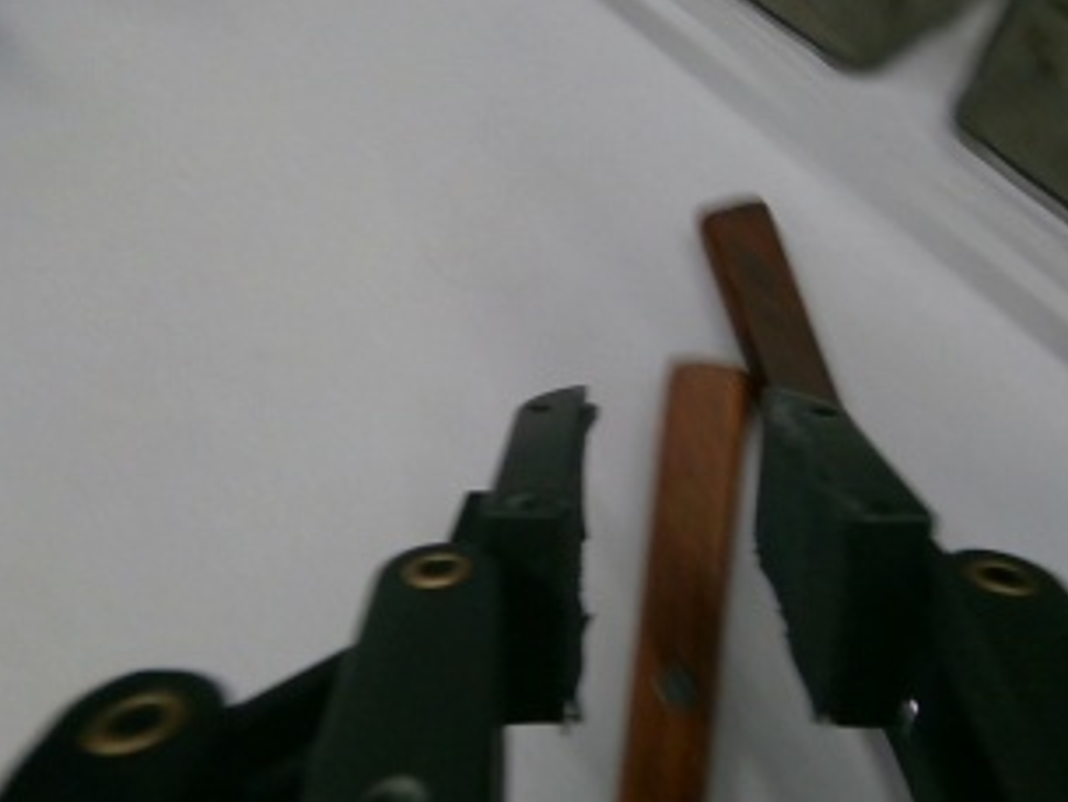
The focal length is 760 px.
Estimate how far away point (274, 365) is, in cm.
16.1
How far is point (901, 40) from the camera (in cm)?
18.9
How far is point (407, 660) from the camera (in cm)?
6.1
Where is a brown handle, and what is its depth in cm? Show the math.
Pixel: (674, 688)
Endpoints: (646, 586), (723, 594)
Span in the image = sqrt((723 - 646)**2 + (594 - 586)**2) = 77 px
Physical span ~ 1.3 cm
Distance = focal length * physical span / span in the image = 760 * 1.3 / 77 = 12.8 cm
